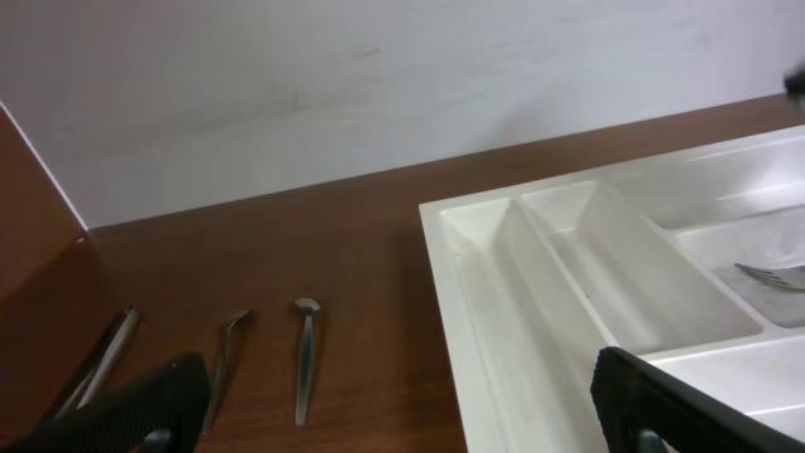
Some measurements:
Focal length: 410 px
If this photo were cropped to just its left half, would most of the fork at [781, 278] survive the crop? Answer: no
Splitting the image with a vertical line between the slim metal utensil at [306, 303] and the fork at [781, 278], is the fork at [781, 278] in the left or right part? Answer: right
